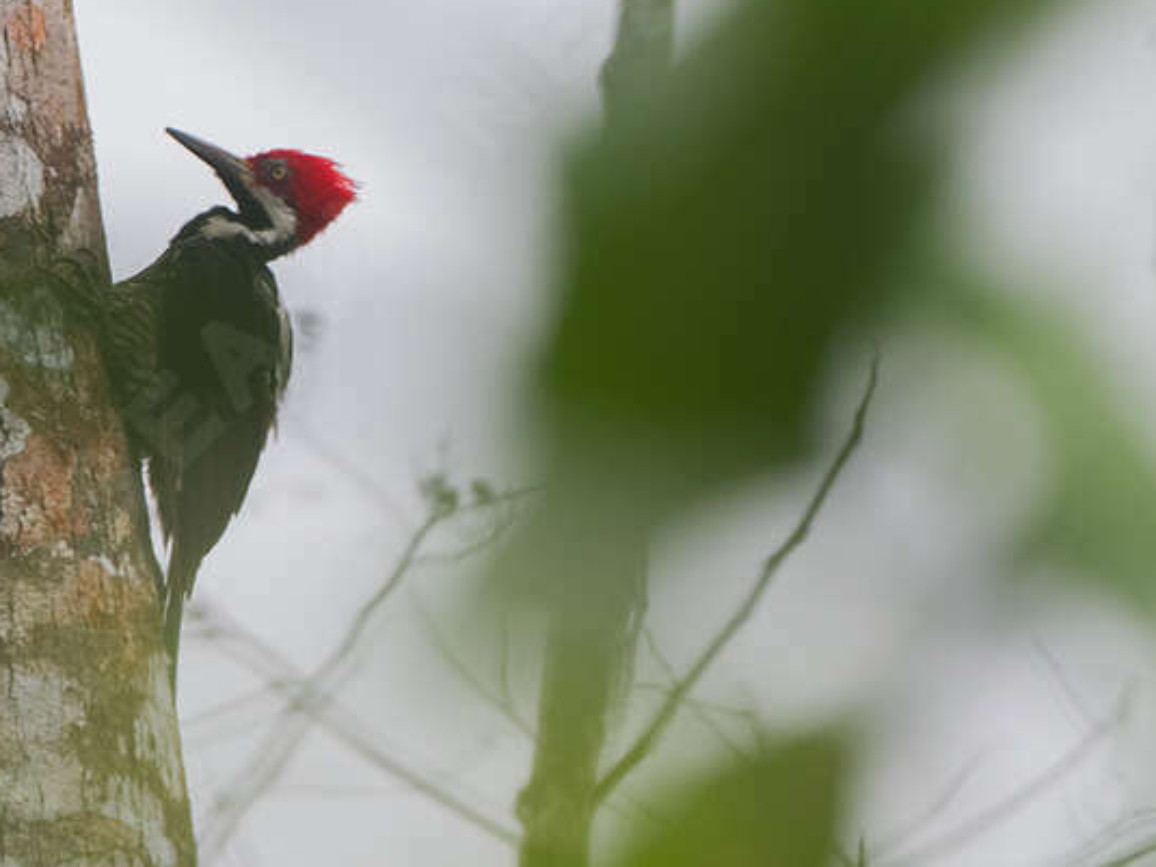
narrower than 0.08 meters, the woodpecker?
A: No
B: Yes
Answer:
A: No
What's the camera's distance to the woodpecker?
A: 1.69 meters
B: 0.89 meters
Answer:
A: 1.69 meters
